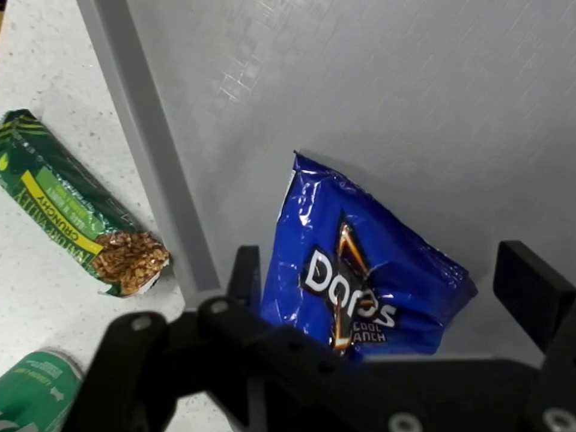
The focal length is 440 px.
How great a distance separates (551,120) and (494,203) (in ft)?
0.163

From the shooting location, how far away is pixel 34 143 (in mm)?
267

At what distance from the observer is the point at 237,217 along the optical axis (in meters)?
0.272

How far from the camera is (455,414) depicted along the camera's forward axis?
79 mm

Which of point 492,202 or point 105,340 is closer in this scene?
point 105,340

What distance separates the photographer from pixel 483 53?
21.4 cm

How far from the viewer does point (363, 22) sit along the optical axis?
22.1 cm

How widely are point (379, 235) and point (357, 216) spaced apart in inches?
0.60

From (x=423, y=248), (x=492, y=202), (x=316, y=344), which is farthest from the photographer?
(x=492, y=202)

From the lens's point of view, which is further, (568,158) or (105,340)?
(568,158)

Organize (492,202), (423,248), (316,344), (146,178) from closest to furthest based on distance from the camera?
(316,344)
(423,248)
(492,202)
(146,178)

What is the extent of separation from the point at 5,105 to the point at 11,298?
147 mm

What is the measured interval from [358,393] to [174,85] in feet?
0.721

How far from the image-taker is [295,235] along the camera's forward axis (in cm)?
24.0

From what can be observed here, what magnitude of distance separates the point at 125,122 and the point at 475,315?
23.3cm

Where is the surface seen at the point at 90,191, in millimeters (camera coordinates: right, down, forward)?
(-122, -15, 273)

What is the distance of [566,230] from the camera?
0.766 feet

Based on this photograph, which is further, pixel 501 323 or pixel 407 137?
pixel 501 323

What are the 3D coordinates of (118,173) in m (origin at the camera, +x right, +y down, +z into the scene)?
(-0.109, -0.027, 0.282)

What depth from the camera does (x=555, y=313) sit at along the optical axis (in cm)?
12.0

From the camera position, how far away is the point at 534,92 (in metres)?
0.215

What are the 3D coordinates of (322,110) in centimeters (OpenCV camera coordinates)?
(1.9, -5.8, 24.0)

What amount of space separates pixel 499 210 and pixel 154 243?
202 millimetres
